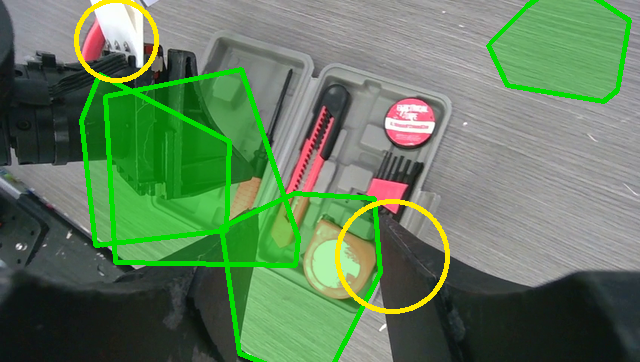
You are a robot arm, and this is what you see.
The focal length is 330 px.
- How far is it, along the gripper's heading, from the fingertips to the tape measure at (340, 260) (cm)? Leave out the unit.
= 4.3
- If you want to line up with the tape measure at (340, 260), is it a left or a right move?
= right
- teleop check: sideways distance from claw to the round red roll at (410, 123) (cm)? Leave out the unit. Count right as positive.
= +7.8
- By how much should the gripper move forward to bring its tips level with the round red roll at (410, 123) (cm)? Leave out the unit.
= 13.4
